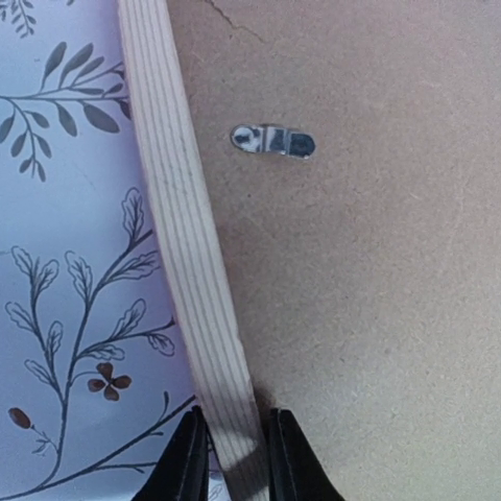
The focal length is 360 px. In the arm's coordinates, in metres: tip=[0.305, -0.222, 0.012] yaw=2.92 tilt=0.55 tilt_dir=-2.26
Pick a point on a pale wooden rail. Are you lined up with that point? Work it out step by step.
Pale wooden rail: pixel (184, 240)
Where the gripper would land: (238, 425)
Offset right in the picture ≈ -0.016 m
Offset up in the picture ≈ 0.053 m
Picture right, in the arm's axes = (cos(yaw), sin(yaw)) = (cos(2.92), sin(2.92)) = (-0.976, 0.220)
Picture up, in the arm's axes = (-sin(yaw), cos(yaw)) = (-0.220, -0.976)
Move = offset right * picture right + offset up * picture up = -0.016 * (-0.976, 0.220) + 0.053 * (-0.220, -0.976) = (0.004, -0.055) m
Goal = tip + move = (0.305, -0.222) + (0.004, -0.055) = (0.309, -0.277) m
Distance to move = sqrt(0.004^2 + (-0.055)^2) = 0.055 m
Lined up (within 0.02 m)? 0.055 >= 0.02, so no
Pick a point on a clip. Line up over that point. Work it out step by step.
Clip: pixel (272, 140)
Where the gripper would land: (238, 425)
Offset right in the picture ≈ 0.010 m
Offset up in the picture ≈ 0.082 m
Picture right, in the arm's axes = (cos(yaw), sin(yaw)) = (cos(2.92), sin(2.92)) = (-0.976, 0.220)
Picture up, in the arm's axes = (-sin(yaw), cos(yaw)) = (-0.220, -0.976)
Move = offset right * picture right + offset up * picture up = 0.010 * (-0.976, 0.220) + 0.082 * (-0.220, -0.976) = (-0.028, -0.078) m
Goal = tip + move = (0.305, -0.222) + (-0.028, -0.078) = (0.277, -0.300) m
Distance to move = sqrt((-0.028)^2 + (-0.078)^2) = 0.083 m
Lined up before the move (within 0.02 m)? 0.083 >= 0.02, so no
